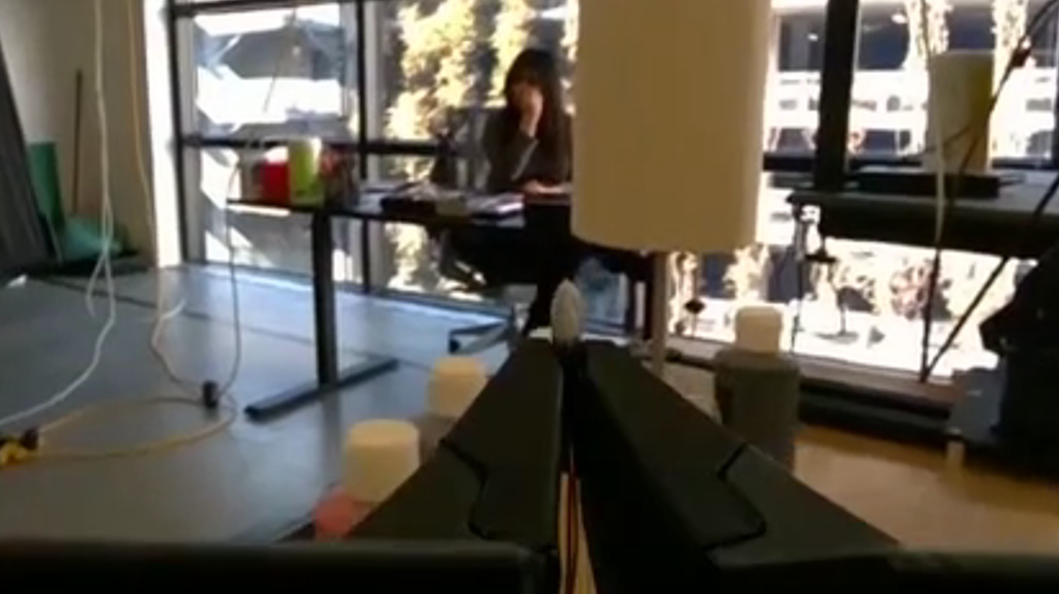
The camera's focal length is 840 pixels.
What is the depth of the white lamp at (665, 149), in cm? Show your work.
Real size ≈ 14.8 cm
Edge pixels: (574, 146), (761, 154)
Apparent size = √((761 − 574)² + (154 − 146)²) = 187 px
Depth = focal length × real size ÷ apparent size = 840 × 14.8 ÷ 187 = 66.5 cm
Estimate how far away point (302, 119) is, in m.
4.45
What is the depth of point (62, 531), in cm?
215.0
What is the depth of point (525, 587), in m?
0.04
